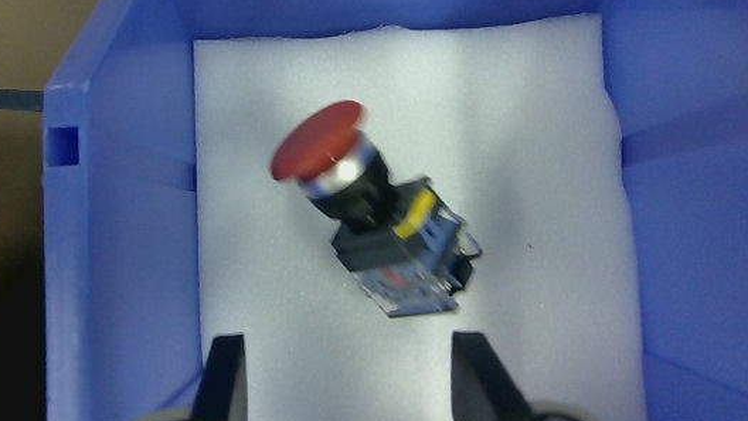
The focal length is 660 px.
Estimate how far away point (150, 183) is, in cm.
22.3
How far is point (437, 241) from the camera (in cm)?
23.7
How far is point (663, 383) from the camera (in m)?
0.242
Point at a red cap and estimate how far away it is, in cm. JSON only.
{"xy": [326, 138], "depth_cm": 22.7}
